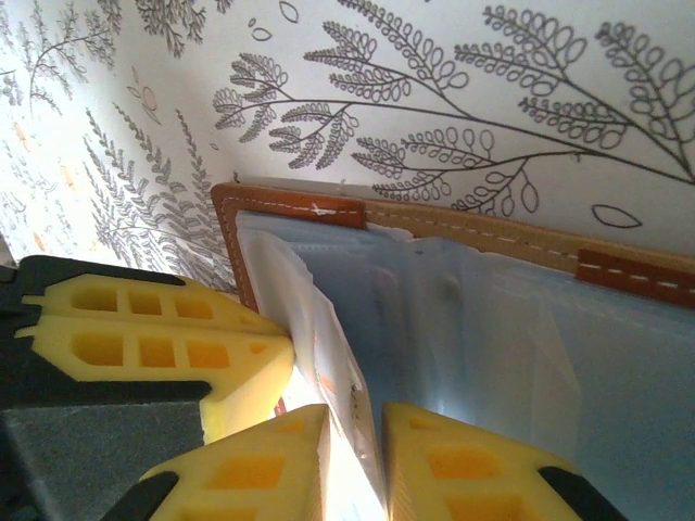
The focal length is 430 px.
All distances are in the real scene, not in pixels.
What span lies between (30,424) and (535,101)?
0.10 meters

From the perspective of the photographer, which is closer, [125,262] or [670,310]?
[670,310]

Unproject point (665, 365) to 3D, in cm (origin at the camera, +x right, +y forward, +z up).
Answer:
(4.8, 6.4, -1.6)

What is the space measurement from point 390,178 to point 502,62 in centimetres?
3.0

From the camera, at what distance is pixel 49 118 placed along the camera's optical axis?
20.5 cm

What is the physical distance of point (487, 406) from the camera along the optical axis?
0.09 meters

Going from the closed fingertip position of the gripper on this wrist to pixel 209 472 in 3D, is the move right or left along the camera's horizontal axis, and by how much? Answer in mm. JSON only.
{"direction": "left", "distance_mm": 23}

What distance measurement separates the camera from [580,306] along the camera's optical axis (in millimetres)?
69

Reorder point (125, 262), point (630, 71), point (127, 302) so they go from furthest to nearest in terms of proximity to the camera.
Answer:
point (125, 262), point (127, 302), point (630, 71)

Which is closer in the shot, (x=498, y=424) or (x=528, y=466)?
(x=528, y=466)

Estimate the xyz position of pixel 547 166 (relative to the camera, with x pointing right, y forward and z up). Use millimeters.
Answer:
(30, 65, 14)

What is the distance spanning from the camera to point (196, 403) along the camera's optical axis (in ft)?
0.29

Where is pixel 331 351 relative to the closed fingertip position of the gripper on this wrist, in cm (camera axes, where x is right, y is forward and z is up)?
(-0.6, 0.8, 1.4)

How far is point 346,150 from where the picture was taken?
0.09 m

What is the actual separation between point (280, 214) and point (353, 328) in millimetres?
35

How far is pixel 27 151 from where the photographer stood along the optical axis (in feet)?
0.84

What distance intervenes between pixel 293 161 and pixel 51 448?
0.248 ft

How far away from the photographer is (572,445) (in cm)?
8.0

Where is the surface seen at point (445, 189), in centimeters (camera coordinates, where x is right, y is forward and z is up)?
(1.8, 7.8, 1.3)

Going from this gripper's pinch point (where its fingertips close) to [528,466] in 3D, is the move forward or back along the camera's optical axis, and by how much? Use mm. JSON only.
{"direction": "back", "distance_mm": 30}

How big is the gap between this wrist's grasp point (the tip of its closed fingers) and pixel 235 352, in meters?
0.04

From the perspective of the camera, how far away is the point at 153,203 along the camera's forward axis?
0.17 meters

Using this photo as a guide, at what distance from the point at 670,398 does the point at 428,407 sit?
50 mm

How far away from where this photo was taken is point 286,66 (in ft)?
0.30

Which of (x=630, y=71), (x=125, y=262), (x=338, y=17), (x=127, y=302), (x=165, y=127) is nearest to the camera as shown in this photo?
(x=630, y=71)

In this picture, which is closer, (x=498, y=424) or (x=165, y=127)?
(x=498, y=424)

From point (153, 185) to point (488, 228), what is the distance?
0.434 ft
